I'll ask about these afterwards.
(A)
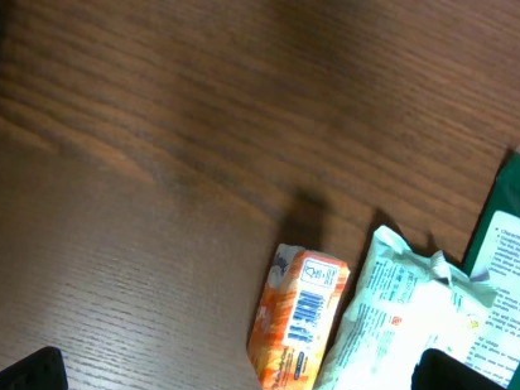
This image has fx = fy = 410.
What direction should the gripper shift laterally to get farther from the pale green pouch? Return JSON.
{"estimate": "left"}
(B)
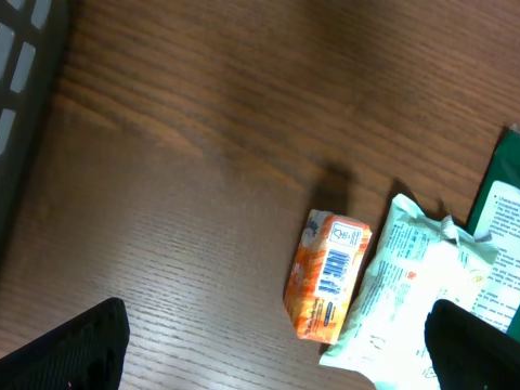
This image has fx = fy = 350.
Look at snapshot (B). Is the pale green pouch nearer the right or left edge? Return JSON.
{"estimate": "right"}
